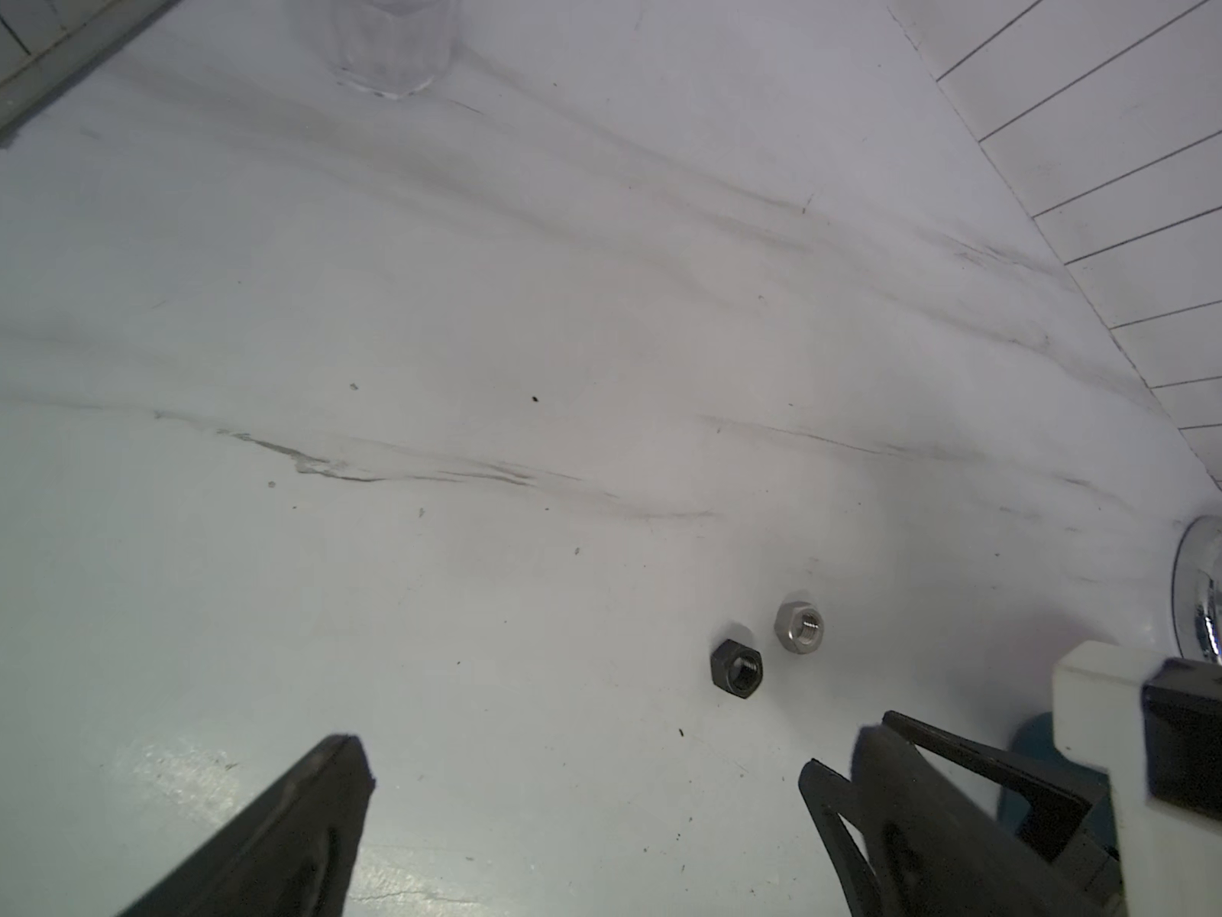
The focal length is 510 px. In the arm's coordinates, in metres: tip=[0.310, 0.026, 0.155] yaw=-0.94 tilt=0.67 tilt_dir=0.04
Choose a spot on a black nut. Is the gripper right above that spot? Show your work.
Black nut: at (734, 660)
Spot straight below the gripper: (458, 609)
Gap right in the image ≈ 0.134 m
Gap up in the image ≈ -0.032 m
Image right, in the arm's axes = (cos(yaw), sin(yaw)) = (cos(-0.94), sin(-0.94)) = (0.590, -0.808)
Image up, in the arm's axes = (-sin(yaw), cos(yaw)) = (0.808, 0.590)
Move = gap right × image right + gap up × image up = 0.134 × (0.590, -0.808) + (-0.032) × (0.808, 0.590) = (0.053, -0.127) m
New position = tip + move = (0.310, 0.026) + (0.053, -0.127) = (0.363, -0.101) m
Length of the move = √(0.053² + (-0.127)²) = 0.138 m
Lined up (within 0.02 m)? 0.138 ≥ 0.02, so no
